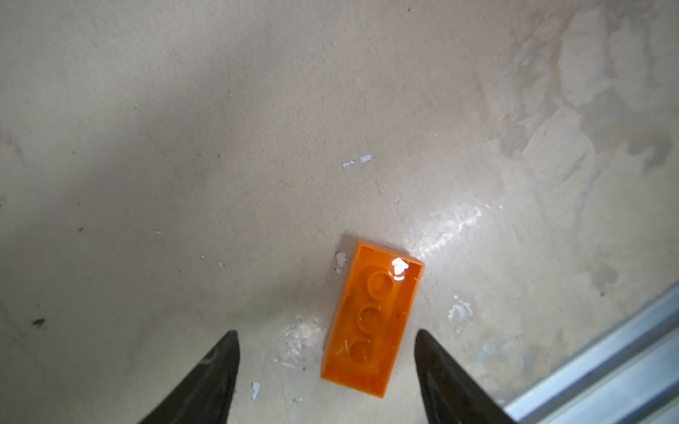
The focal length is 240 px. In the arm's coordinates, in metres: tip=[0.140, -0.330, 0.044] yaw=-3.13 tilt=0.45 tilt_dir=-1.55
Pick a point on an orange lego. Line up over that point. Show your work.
Orange lego: at (373, 323)
Spot straight below the gripper: (328, 307)
Error right in the image ~ 0.022 m
Error up in the image ~ -0.002 m
Image right, in the arm's axes = (cos(yaw), sin(yaw)) = (cos(-3.13), sin(-3.13)) = (-1.000, -0.012)
Image up, in the arm's axes = (-sin(yaw), cos(yaw)) = (0.012, -1.000)
Move = error right * image right + error up * image up = 0.022 * (-1.000, -0.012) + (-0.002) * (0.012, -1.000) = (-0.022, 0.002) m
Target = tip + move = (0.140, -0.330) + (-0.022, 0.002) = (0.118, -0.328) m
Distance to move = sqrt((-0.022)**2 + 0.002**2) = 0.022 m
Lined up already (within 0.02 m)? 0.022 >= 0.02, so no
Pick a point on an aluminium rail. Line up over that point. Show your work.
Aluminium rail: at (607, 366)
Spot straight below the gripper: (328, 307)
Error right in the image ~ 0.145 m
Error up in the image ~ -0.029 m
Image right, in the arm's axes = (cos(yaw), sin(yaw)) = (cos(-3.13), sin(-3.13)) = (-1.000, -0.012)
Image up, in the arm's axes = (-sin(yaw), cos(yaw)) = (0.012, -1.000)
Move = error right * image right + error up * image up = 0.145 * (-1.000, -0.012) + (-0.029) * (0.012, -1.000) = (-0.145, 0.027) m
Target = tip + move = (0.140, -0.330) + (-0.145, 0.027) = (-0.005, -0.303) m
Distance to move = sqrt((-0.145)**2 + 0.027**2) = 0.147 m
Lined up already (within 0.02 m)? 0.147 >= 0.02, so no
